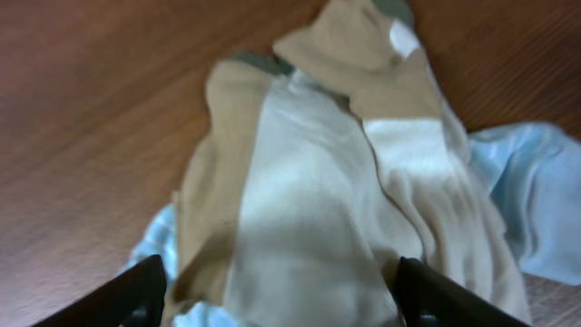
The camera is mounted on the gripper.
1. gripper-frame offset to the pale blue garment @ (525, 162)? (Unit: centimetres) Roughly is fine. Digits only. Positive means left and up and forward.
-12, 1, 6
